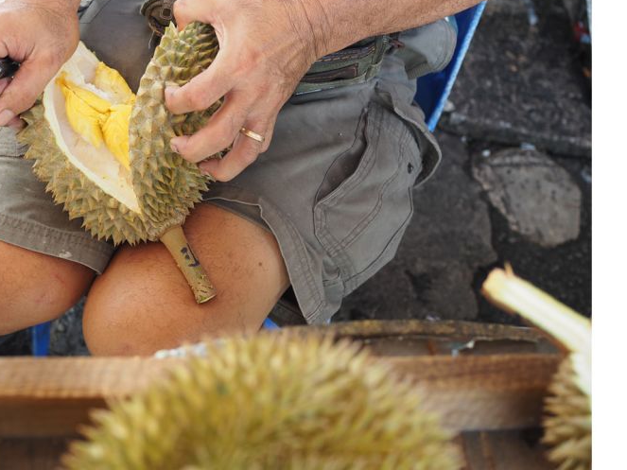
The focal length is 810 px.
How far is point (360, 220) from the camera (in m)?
0.858
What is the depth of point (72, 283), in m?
0.876
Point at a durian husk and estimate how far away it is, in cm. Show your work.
Position in the image: (270, 413)
Edges: (81, 432), (434, 413)
Size in pixels = √((434 - 81)² + (432 - 413)²) = 354 px
Actual size ≈ 18.9 cm
Depth = focal length · actual size / size in pixels = 810 · 18.9 / 354 = 43.2 cm
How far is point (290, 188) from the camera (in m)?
0.845
